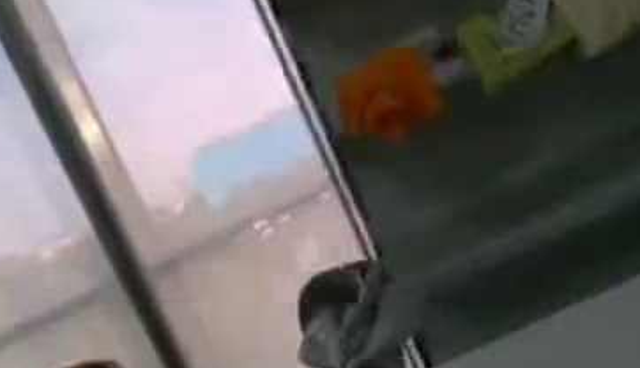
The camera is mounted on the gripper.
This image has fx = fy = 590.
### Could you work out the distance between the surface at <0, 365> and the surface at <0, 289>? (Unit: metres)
~0.25 m

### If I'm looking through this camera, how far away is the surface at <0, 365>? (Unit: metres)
~1.80 m

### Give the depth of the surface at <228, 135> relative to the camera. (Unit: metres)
~1.72 m

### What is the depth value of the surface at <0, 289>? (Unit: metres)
~1.78 m

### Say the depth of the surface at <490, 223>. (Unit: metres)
~1.28 m

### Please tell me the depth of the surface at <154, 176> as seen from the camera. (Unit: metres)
~1.73 m

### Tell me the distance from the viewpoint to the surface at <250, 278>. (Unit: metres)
~1.75 m

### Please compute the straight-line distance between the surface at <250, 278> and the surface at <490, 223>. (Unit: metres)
~0.78 m

